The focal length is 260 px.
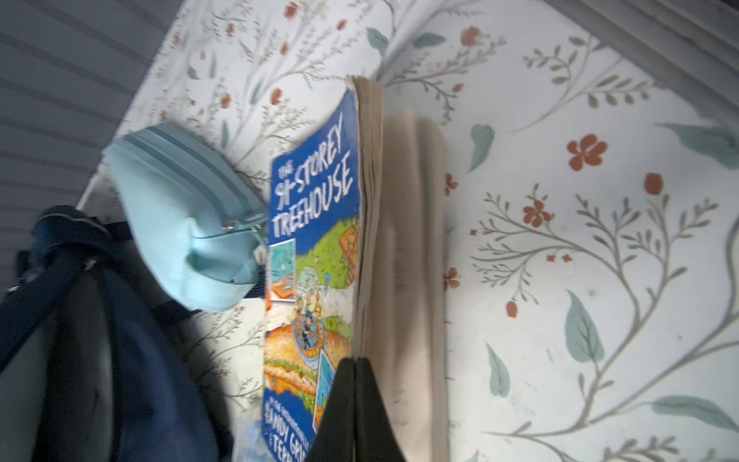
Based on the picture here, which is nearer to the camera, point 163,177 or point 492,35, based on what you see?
point 492,35

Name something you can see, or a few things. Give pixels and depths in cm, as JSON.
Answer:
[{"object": "pouch", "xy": [180, 223], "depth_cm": 17.7}, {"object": "book", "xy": [312, 240], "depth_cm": 14.4}]

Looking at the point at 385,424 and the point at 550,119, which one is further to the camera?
the point at 550,119

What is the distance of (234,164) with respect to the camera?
0.262 metres

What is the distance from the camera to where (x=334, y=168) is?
0.129 metres

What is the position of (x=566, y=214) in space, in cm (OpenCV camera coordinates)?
(10.8, -0.5, 13.4)

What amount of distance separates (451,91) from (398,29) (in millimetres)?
63

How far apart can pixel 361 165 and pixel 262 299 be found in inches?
6.77

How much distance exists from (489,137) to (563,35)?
59 millimetres

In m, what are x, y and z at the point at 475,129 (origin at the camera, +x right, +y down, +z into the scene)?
(0.072, -0.054, 0.157)

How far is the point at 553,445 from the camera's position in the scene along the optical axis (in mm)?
130

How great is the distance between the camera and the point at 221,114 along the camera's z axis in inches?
10.96

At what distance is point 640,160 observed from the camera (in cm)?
12.3

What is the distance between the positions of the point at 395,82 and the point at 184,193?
6.73 inches

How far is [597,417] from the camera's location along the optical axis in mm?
123

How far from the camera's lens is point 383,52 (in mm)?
191

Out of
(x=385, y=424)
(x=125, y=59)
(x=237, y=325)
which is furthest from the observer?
(x=125, y=59)

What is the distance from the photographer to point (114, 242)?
32.8 centimetres
